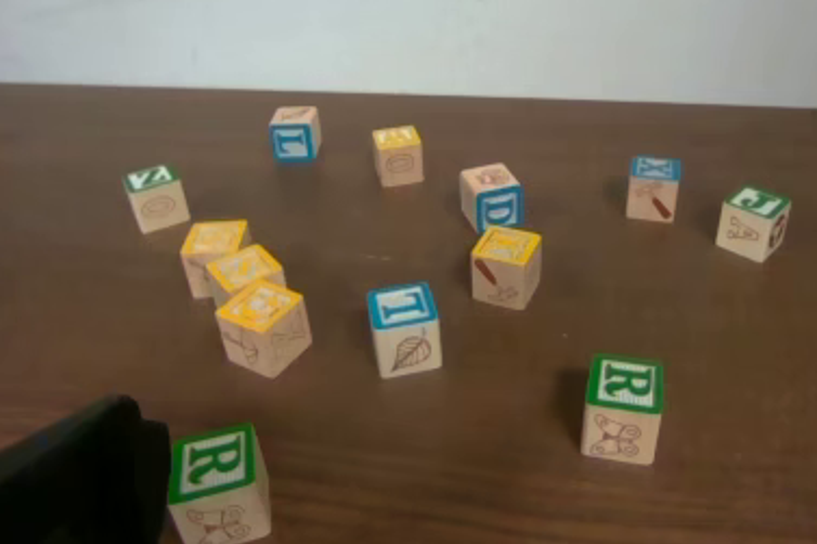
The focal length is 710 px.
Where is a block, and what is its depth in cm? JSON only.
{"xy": [620, 425], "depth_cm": 28.3}
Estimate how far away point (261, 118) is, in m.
0.596
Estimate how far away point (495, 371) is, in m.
0.338
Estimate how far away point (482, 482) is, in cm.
28.5
